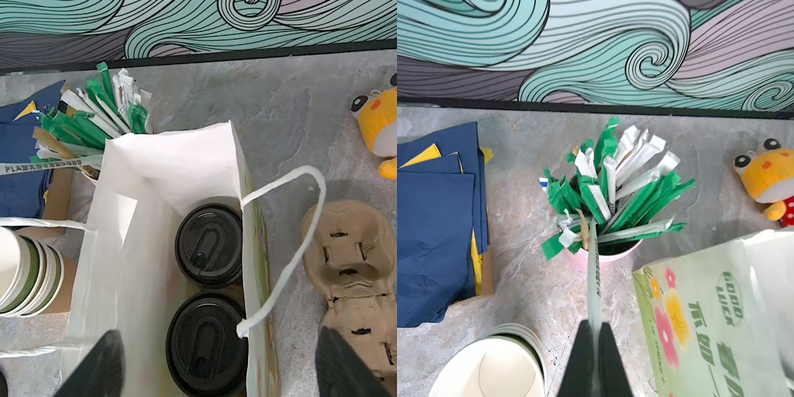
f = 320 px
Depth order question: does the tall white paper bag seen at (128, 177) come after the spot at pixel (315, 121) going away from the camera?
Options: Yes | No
No
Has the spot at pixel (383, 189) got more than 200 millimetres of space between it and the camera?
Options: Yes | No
Yes
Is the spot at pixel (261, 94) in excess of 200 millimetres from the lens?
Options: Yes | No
Yes
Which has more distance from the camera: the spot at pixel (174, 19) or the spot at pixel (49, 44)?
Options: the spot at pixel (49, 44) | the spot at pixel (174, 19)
the spot at pixel (49, 44)
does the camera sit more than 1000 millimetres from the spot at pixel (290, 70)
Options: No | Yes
No
